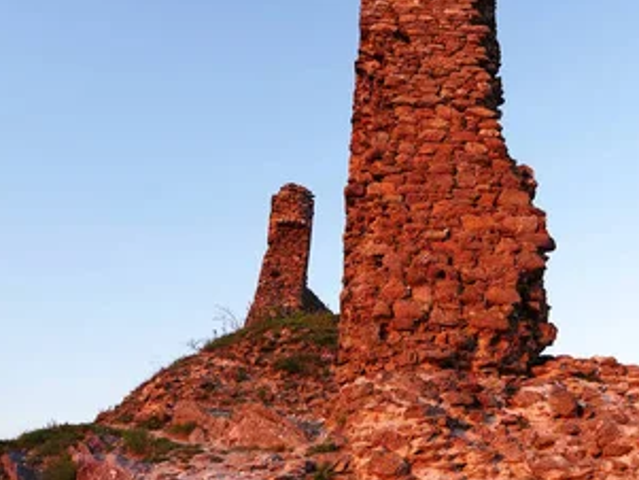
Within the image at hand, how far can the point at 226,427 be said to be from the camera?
352 inches

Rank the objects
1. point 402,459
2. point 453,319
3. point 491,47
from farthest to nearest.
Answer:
point 491,47, point 453,319, point 402,459

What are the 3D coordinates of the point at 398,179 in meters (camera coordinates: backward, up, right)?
(-8.42, 0.72, 0.94)

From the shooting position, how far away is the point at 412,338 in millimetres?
7675

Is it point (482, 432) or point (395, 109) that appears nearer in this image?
point (482, 432)

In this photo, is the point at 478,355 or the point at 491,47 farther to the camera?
the point at 491,47

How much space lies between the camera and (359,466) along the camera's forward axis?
21.4ft

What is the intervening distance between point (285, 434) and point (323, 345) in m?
5.24

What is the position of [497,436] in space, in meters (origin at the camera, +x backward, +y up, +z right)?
(-6.80, -1.88, 1.72)

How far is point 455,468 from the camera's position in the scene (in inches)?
253

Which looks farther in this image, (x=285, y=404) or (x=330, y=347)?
(x=330, y=347)

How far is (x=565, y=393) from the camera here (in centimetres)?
718

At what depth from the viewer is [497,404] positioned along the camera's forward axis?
7.25 meters

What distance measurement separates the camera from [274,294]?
60.8 feet

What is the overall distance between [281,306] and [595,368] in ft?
35.0

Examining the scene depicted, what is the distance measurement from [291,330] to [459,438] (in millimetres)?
7523

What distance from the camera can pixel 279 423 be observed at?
8.02 meters

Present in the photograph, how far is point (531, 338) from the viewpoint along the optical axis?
308 inches

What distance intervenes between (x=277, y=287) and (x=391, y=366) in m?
11.2

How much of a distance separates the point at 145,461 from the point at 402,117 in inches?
184

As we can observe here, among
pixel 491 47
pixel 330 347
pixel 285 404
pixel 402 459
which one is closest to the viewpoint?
pixel 402 459

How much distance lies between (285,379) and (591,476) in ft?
21.0

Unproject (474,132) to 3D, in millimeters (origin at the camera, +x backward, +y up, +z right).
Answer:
(-8523, 1311, 1893)
